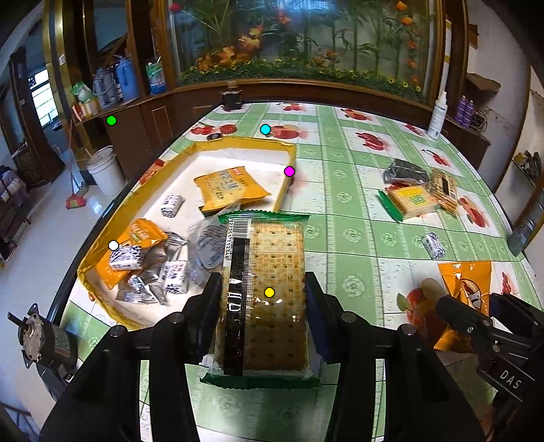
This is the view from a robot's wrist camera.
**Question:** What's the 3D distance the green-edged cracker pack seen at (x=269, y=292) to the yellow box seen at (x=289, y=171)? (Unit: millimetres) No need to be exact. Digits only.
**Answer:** 180

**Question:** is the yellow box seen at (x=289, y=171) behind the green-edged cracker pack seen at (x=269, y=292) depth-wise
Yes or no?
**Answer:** yes

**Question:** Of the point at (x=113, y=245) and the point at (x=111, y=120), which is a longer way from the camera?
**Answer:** point at (x=111, y=120)

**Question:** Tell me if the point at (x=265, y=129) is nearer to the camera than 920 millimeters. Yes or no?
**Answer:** yes

